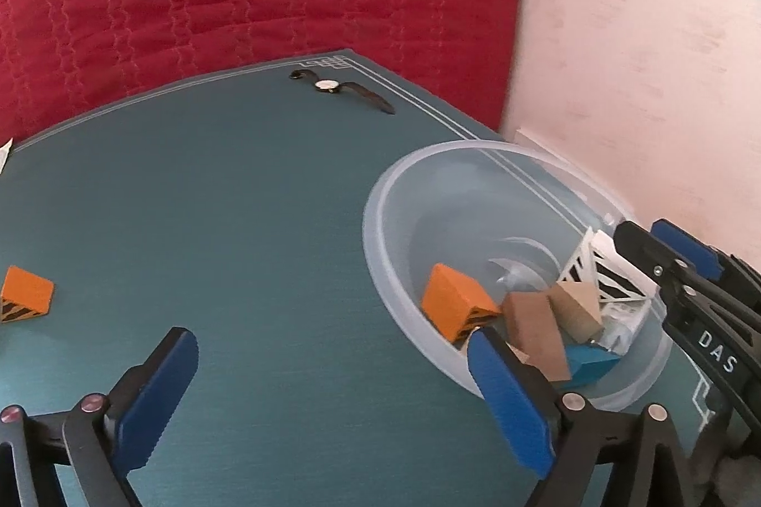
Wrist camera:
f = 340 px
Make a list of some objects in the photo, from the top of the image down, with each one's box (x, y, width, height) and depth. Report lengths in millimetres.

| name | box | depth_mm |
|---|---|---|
| wristwatch | [289, 69, 107, 45] | 417 |
| clear plastic bowl | [363, 140, 309, 271] | 246 |
| white plastic triangular part | [590, 231, 68, 71] | 155 |
| orange block | [421, 263, 79, 80] | 149 |
| brown wooden block | [548, 281, 55, 62] | 152 |
| brown wooden block | [502, 292, 69, 90] | 156 |
| blue block | [565, 345, 56, 43] | 126 |

